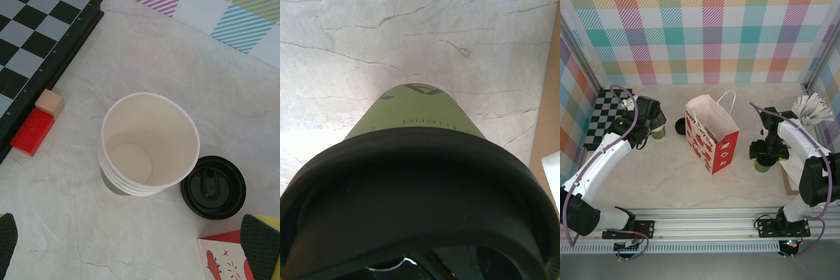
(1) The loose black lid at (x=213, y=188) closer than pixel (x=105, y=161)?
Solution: Nope
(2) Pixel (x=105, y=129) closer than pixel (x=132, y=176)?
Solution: Yep
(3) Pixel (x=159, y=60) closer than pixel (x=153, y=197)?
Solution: Nope
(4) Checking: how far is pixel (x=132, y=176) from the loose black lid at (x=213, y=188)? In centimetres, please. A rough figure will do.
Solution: 13 centimetres
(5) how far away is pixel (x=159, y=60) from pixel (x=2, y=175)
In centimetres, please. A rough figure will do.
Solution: 33 centimetres
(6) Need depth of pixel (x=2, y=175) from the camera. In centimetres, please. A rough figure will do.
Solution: 30 centimetres
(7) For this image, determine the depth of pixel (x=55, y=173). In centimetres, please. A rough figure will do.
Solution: 32 centimetres
